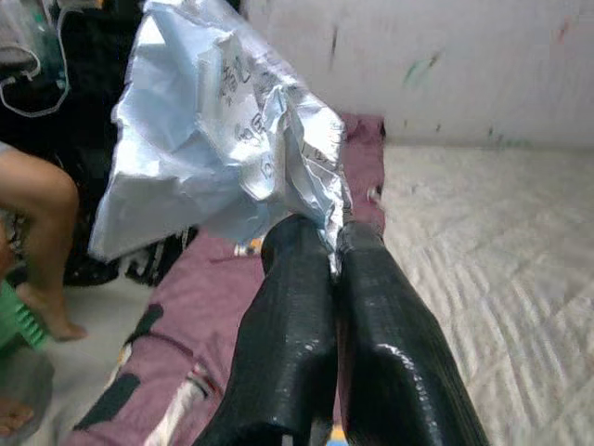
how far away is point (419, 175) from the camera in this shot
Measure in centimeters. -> 116.1 cm.
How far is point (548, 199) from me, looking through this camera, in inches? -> 39.4 in.
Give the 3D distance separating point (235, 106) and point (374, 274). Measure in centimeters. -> 5.8 cm.
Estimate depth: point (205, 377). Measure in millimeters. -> 475 mm.
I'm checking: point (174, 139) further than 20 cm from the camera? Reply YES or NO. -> NO.
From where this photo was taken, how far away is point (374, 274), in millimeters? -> 69 mm.
